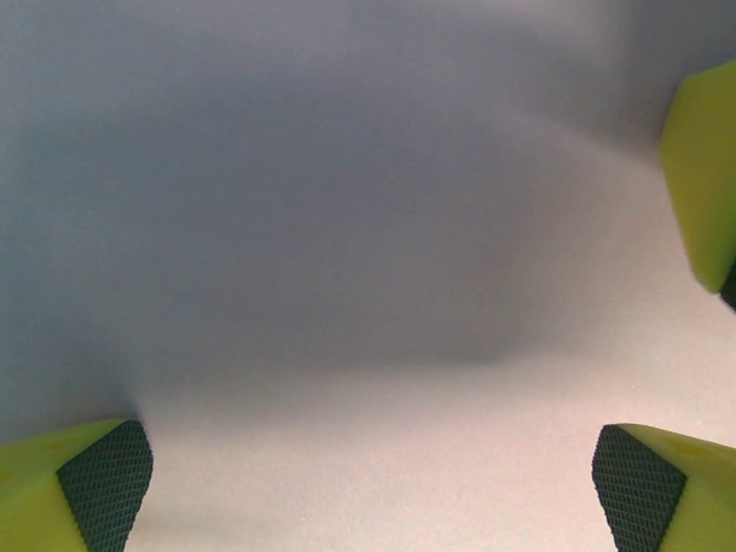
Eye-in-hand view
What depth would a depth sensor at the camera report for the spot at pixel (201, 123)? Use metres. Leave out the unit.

0.085

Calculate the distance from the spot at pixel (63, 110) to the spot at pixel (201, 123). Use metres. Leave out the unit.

0.023

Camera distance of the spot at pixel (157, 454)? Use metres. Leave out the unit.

0.095

